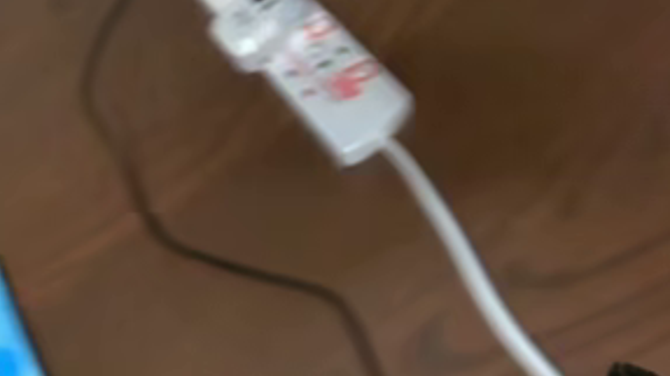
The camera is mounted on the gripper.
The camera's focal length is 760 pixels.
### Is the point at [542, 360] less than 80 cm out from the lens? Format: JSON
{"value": true}

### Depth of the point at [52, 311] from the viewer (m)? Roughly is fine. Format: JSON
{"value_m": 0.56}

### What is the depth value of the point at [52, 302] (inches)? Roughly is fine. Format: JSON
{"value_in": 22}

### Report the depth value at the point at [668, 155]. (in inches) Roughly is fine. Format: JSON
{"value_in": 21}

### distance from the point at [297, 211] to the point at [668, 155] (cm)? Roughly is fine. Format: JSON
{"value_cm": 24}

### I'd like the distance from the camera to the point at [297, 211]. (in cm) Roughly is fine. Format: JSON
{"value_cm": 56}

